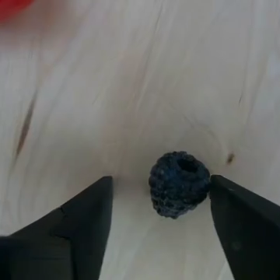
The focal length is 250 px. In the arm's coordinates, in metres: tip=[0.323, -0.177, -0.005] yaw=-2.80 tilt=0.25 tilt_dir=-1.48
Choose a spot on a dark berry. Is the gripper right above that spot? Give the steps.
Dark berry: pixel (178, 183)
Going straight down, the gripper lands at: (154, 186)
Gap right in the picture ≈ 0.007 m
Gap up in the picture ≈ 0.005 m
Picture right, in the arm's axes = (cos(yaw), sin(yaw)) = (cos(-2.80), sin(-2.80)) = (-0.942, -0.335)
Picture up, in the arm's axes = (-sin(yaw), cos(yaw)) = (0.335, -0.942)
Move = gap right × picture right + gap up × picture up = 0.007 × (-0.942, -0.335) + 0.005 × (0.335, -0.942) = (-0.005, -0.007) m
New position = tip + move = (0.323, -0.177) + (-0.005, -0.007) = (0.318, -0.184) m
Length of the move = √((-0.005)² + (-0.007)²) = 0.009 m
Lined up (within 0.02 m)? 0.009 < 0.02, so yes
